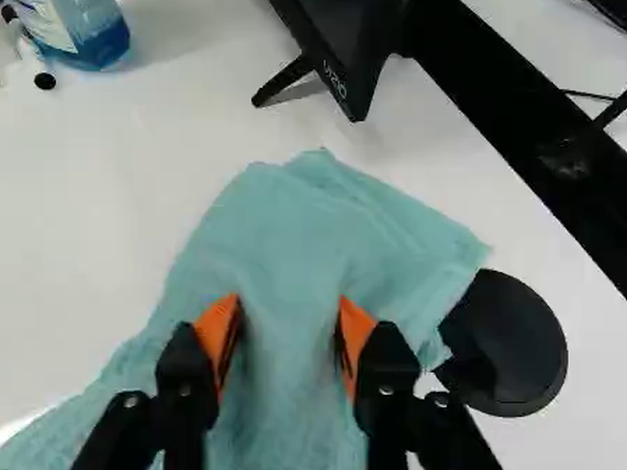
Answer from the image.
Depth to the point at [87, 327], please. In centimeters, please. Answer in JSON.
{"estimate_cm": 20}

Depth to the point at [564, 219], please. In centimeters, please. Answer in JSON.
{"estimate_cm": 27}

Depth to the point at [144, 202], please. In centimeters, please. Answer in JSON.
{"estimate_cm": 24}

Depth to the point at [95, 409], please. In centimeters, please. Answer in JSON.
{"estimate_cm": 17}

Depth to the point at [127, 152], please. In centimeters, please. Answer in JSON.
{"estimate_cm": 26}

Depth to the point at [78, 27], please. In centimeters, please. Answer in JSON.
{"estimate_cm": 25}

